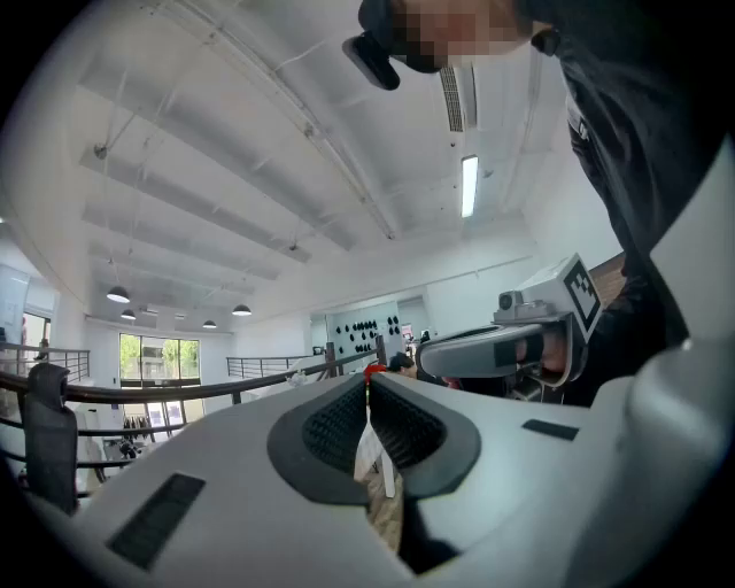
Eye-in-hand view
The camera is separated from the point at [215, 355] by 17.1 feet.
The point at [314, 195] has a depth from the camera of 9.1 feet.
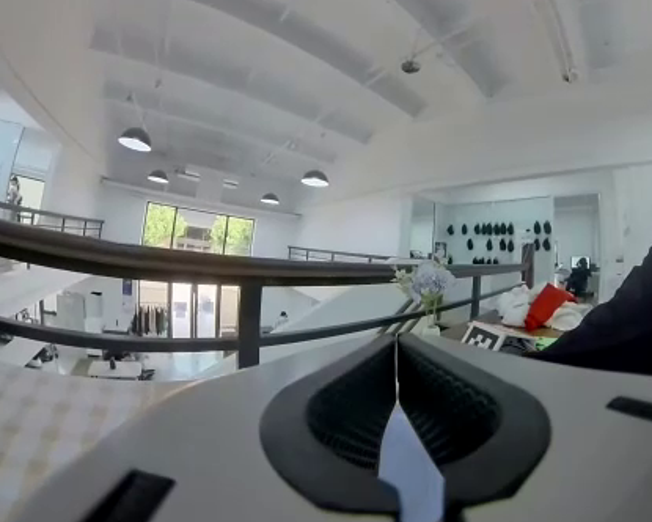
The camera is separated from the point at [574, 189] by 8.6 feet.
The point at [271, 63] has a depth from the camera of 10.0 feet.
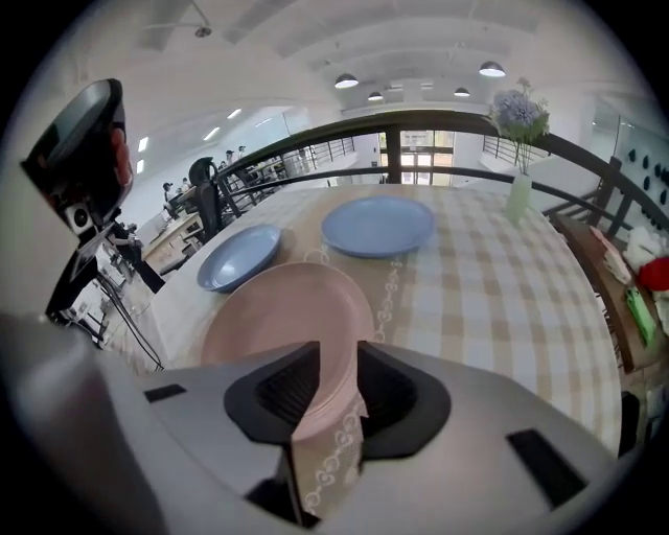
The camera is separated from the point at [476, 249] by 0.8 feet.
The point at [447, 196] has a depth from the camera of 1.4 feet.
